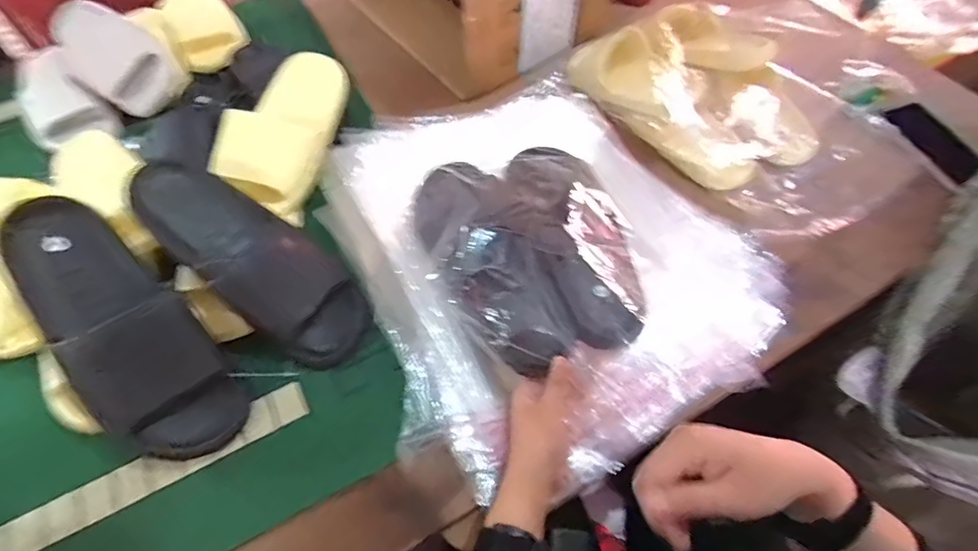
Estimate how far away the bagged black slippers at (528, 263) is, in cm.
50.6
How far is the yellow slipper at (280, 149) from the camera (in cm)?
61.1
